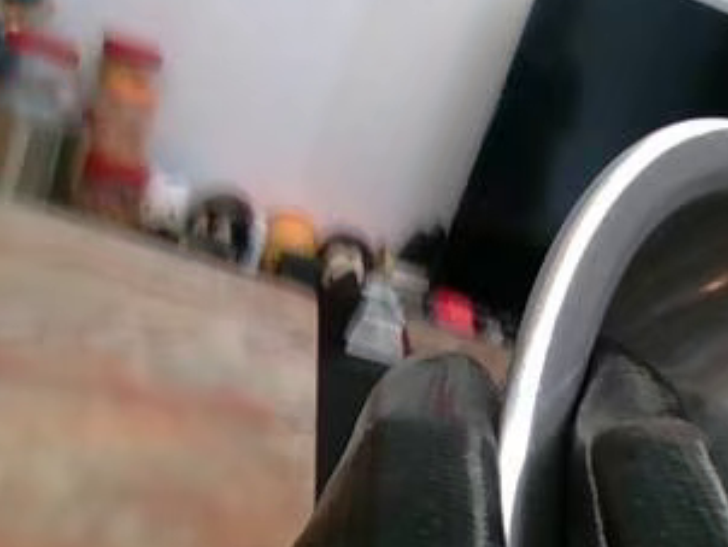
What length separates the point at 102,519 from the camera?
50.4 centimetres

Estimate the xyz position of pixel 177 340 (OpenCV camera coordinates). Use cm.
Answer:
(-14.9, 5.5, 79.9)

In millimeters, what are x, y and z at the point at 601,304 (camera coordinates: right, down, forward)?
(23, 3, 93)

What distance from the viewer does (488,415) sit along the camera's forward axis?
80mm

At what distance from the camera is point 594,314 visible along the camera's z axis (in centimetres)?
9.2

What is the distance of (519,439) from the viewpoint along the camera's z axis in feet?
0.262

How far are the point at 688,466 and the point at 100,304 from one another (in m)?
0.799

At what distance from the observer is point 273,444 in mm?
657

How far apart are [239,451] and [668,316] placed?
0.512m

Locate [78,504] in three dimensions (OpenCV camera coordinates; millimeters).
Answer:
(-147, 120, 510)

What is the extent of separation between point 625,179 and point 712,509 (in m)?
0.048

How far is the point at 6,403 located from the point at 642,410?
567 millimetres

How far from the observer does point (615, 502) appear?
0.067 metres

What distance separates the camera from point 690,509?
65 mm

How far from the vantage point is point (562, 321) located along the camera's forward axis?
88mm

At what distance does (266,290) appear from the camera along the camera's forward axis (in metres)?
1.018

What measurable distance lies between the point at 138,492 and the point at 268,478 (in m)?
0.092
